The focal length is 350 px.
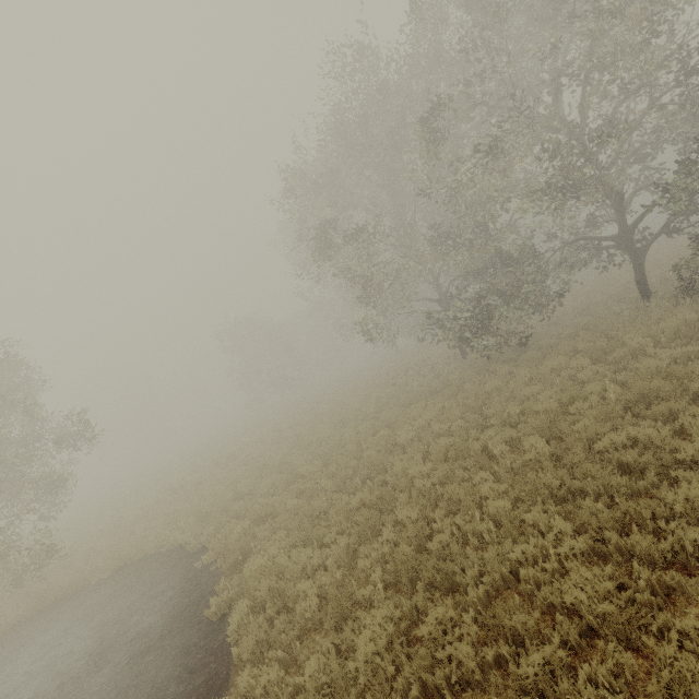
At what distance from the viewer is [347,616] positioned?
5.87 meters

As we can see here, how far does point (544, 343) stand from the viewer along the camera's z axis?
15906 millimetres

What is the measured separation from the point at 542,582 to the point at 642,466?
3159 mm

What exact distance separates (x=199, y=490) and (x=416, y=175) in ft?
58.1

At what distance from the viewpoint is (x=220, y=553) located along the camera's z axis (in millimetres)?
11078

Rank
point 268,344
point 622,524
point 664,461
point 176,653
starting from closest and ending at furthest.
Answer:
1. point 622,524
2. point 664,461
3. point 176,653
4. point 268,344

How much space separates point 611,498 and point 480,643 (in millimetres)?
3367

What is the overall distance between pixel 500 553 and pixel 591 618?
1.51 metres

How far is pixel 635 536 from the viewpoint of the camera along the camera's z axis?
15.5 feet

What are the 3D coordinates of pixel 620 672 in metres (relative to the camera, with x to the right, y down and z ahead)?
(2.83, 3.36, 3.64)

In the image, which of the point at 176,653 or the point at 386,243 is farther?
the point at 386,243

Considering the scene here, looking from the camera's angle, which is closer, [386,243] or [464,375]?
[464,375]

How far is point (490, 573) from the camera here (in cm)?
526

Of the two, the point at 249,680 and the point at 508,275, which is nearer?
the point at 249,680

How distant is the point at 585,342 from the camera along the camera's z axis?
43.8ft

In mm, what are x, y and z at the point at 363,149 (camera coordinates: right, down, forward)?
(659, -9677, 16875)

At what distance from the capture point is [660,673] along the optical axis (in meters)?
3.45

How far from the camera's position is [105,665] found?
8.12 meters

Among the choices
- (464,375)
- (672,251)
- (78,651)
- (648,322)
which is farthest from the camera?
(672,251)

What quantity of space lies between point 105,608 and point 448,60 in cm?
2483

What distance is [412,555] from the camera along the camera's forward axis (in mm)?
6473

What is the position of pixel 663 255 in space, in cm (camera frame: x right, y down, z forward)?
(2124, -639, 2364)

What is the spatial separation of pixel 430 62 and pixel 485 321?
36.5 ft
